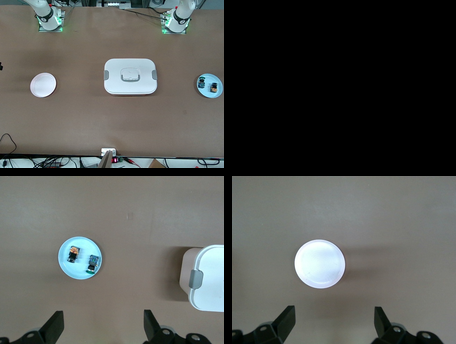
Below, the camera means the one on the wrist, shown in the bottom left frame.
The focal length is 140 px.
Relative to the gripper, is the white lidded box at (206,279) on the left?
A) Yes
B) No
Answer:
B
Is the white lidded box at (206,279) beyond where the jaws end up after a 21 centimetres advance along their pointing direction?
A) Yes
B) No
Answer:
A
